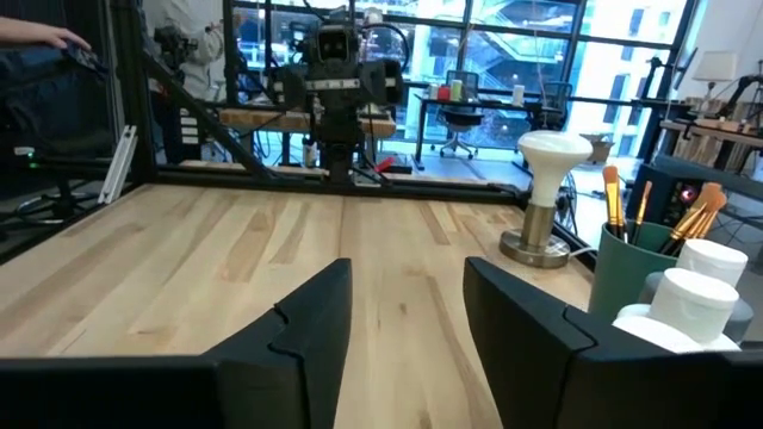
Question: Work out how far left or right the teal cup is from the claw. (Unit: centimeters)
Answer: right 19.3

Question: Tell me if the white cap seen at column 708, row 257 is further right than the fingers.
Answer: Yes.

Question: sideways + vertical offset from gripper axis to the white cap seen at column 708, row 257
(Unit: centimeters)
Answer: right 16.3 and down 3.7

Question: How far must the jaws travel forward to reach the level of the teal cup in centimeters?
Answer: 19.0

